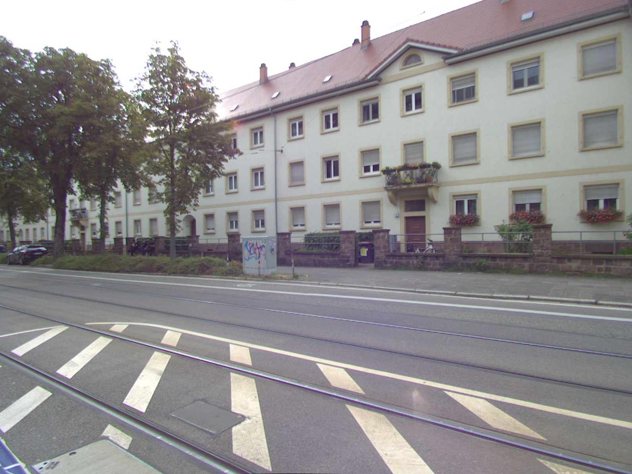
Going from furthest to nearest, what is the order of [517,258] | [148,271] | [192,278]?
[148,271], [192,278], [517,258]

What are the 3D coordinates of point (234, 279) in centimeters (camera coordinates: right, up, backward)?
(-307, -156, -1467)

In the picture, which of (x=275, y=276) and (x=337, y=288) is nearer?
(x=337, y=288)

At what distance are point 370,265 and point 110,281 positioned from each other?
11.1 meters

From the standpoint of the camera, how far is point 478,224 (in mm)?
20121

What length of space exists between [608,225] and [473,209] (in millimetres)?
7943

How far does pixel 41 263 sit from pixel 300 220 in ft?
58.5

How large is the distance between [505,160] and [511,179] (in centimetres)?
94

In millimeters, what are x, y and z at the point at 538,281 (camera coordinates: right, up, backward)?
(6360, -1244, -11718)

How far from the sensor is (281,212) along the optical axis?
89.4 ft

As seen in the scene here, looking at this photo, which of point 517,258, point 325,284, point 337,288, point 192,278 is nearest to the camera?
point 337,288

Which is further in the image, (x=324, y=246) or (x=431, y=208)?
(x=431, y=208)

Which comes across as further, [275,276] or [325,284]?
[275,276]

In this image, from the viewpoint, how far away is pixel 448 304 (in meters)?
8.28

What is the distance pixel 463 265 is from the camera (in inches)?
577

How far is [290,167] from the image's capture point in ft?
88.3

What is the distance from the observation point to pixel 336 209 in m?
24.9

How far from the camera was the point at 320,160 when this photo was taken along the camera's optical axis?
25.4 metres

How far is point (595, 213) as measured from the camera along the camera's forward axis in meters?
17.2

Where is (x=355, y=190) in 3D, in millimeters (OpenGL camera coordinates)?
(2363, 2752, -23943)

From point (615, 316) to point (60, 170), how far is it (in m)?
26.8

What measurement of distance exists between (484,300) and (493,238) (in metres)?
11.7

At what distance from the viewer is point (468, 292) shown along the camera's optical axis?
10.7m
